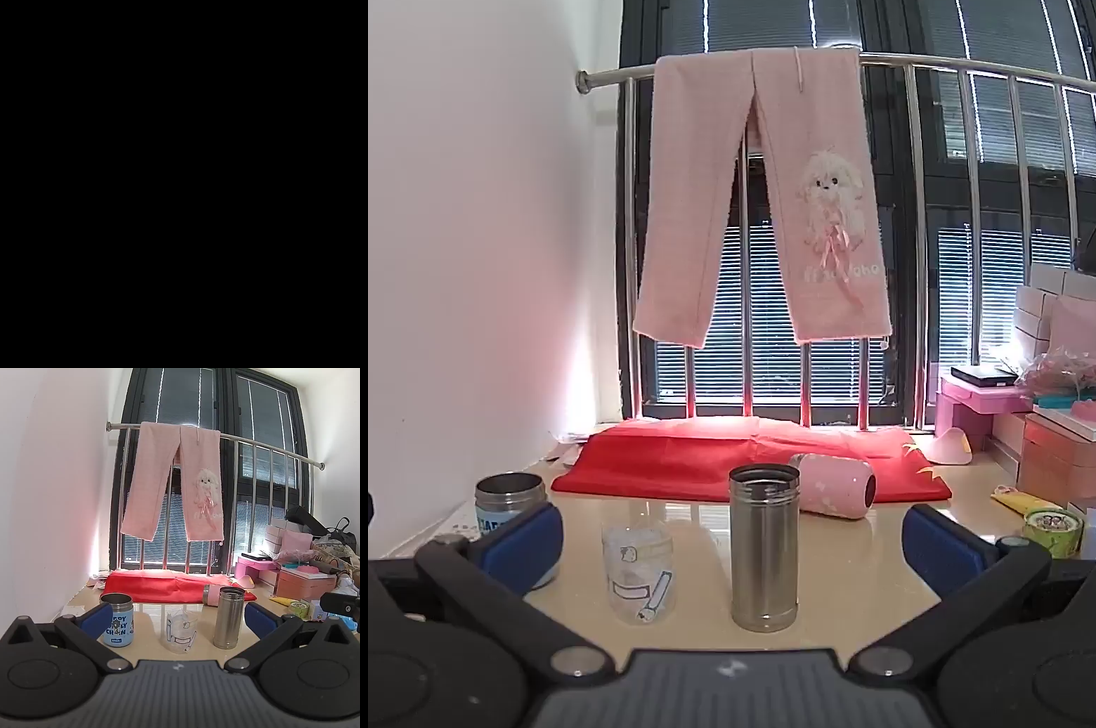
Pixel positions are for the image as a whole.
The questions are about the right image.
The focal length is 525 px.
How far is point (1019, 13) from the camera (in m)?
1.020
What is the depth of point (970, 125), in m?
1.004
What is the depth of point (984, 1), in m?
1.028
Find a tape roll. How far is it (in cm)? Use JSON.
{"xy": [1052, 530], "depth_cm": 51.3}
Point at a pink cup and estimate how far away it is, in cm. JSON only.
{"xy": [835, 484], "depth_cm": 69.1}
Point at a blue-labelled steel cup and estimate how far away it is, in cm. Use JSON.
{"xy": [507, 498], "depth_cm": 47.9}
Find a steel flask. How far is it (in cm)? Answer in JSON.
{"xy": [765, 547], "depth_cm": 43.4}
